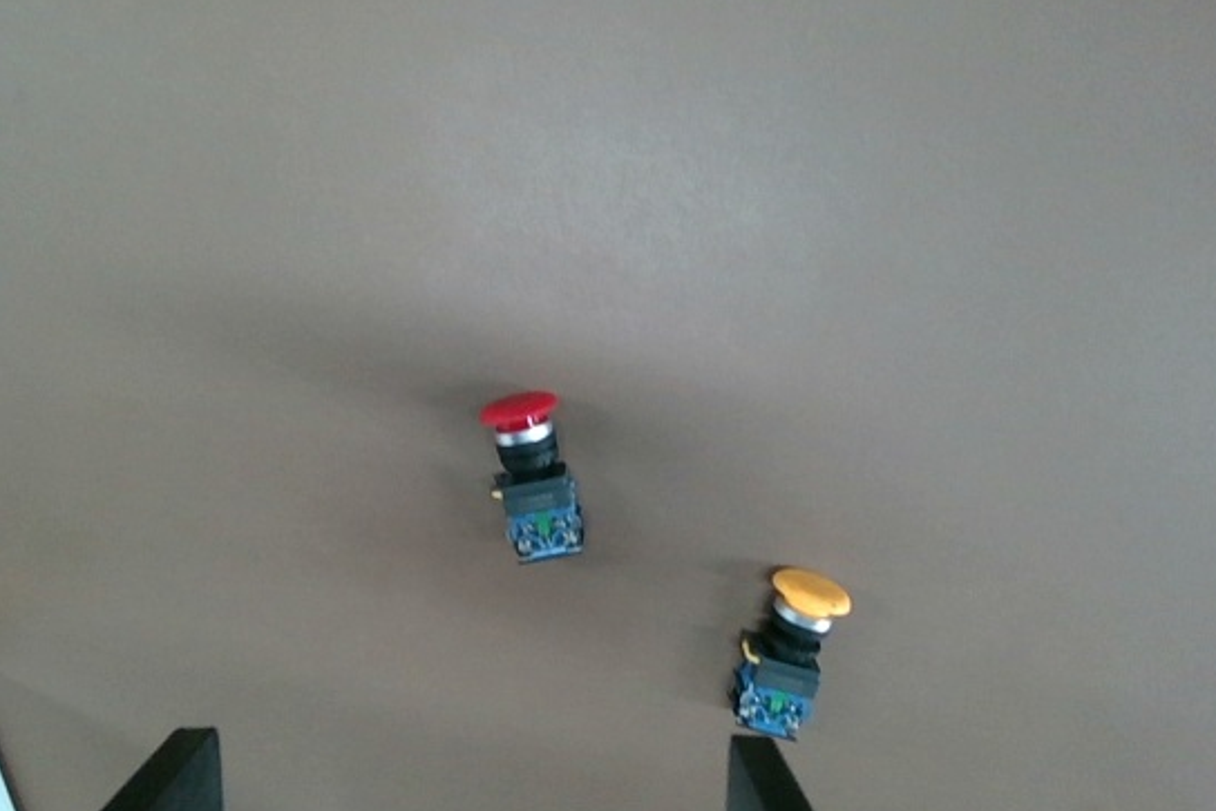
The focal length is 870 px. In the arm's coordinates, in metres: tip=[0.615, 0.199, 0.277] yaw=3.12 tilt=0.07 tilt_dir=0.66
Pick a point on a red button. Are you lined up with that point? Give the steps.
Red button: at (528, 474)
Spot straight below the gripper: (542, 480)
Error right in the image ≈ -0.007 m
Error up in the image ≈ 0.002 m
Image right, in the arm's axes = (cos(yaw), sin(yaw)) = (cos(3.12), sin(3.12)) = (-1.000, 0.022)
Image up, in the arm's axes = (-sin(yaw), cos(yaw)) = (-0.022, -1.000)
Move = error right × image right + error up × image up = -0.007 × (-1.000, 0.022) + 0.002 × (-0.022, -1.000) = (0.007, -0.002) m
New position = tip + move = (0.615, 0.199) + (0.007, -0.002) = (0.622, 0.197) m
Distance to move = √(0.007² + (-0.002)²) = 0.007 m
Lined up (within 0.02 m)? 0.007 < 0.02, so yes
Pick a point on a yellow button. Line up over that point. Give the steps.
Yellow button: at (794, 653)
Spot straight below the gripper: (542, 480)
Error right in the image ≈ 0.124 m
Error up in the image ≈ -0.089 m
Image right, in the arm's axes = (cos(yaw), sin(yaw)) = (cos(3.12), sin(3.12)) = (-1.000, 0.022)
Image up, in the arm's axes = (-sin(yaw), cos(yaw)) = (-0.022, -1.000)
Move = error right × image right + error up × image up = 0.124 × (-1.000, 0.022) + (-0.089) × (-0.022, -1.000) = (-0.122, 0.092) m
New position = tip + move = (0.615, 0.199) + (-0.122, 0.092) = (0.493, 0.291) m
Distance to move = √((-0.122)² + 0.092²) = 0.153 m
Lined up to begin with (within 0.02 m)? 0.153 ≥ 0.02, so no
